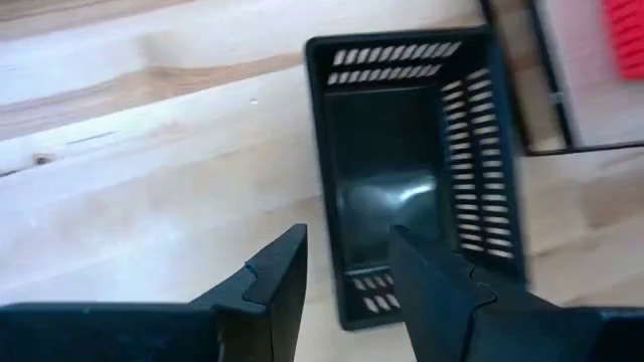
[INFO] the black basket at column 413, row 172 camera distance: 23.0 cm
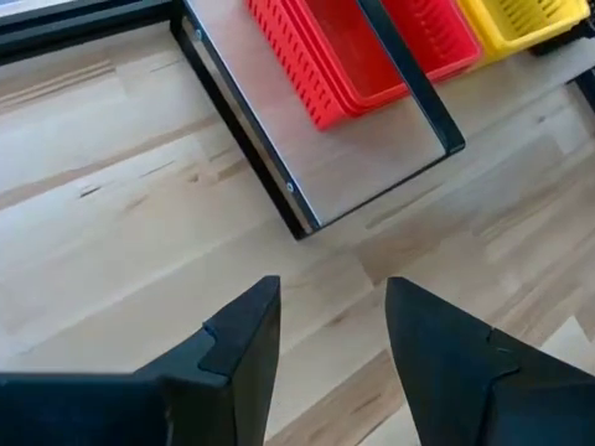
[INFO] the nested red baskets at column 356, row 56 camera distance: 26.8 cm
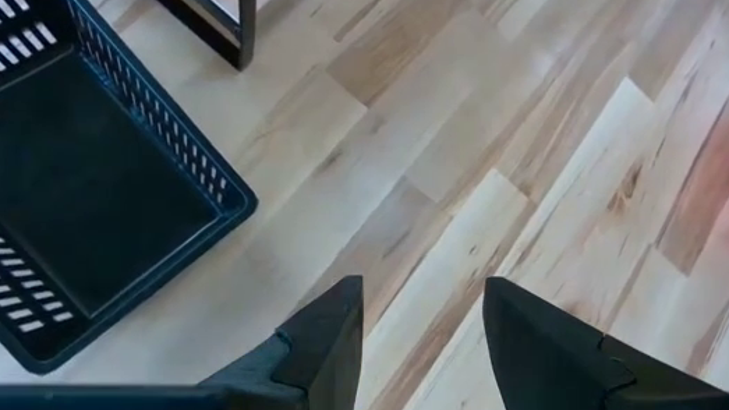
[INFO] the surface at column 282, row 311 camera distance: 26.0 cm
